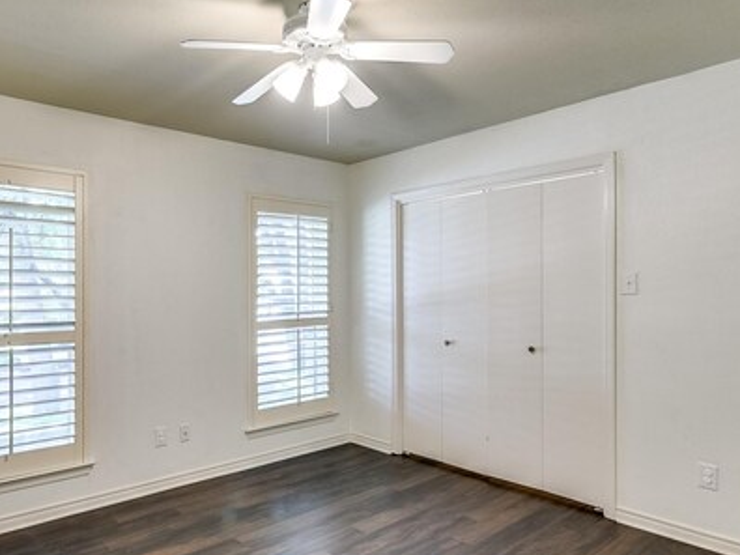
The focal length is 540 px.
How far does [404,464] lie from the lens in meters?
4.05

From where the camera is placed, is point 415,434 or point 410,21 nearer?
point 410,21

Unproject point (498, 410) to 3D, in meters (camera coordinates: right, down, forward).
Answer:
(0.83, 0.89, 3.75)

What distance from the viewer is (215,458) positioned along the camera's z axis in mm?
3584

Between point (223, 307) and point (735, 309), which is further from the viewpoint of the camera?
point (223, 307)

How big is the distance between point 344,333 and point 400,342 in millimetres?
515

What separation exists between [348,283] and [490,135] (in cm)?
160

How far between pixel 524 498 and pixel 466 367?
2.94 feet

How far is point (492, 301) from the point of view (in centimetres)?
378

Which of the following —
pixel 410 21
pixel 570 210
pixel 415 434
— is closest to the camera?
pixel 410 21

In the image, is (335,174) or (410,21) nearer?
(410,21)

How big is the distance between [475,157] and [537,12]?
63.9 inches

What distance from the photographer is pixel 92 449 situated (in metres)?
2.93

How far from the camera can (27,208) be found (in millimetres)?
2654

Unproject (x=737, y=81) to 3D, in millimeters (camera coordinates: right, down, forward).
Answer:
(1703, -923, 2909)

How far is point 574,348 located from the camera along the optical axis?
341cm

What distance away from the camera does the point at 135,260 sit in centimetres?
319

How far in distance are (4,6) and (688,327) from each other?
3403 mm

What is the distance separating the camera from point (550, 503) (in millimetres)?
3413

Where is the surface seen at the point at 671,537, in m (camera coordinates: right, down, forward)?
(1.52, 1.34, 3.02)

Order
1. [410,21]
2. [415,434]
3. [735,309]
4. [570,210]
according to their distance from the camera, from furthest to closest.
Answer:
[415,434]
[570,210]
[735,309]
[410,21]

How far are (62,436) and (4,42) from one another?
2.03 meters

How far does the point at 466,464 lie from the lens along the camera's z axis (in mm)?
3913
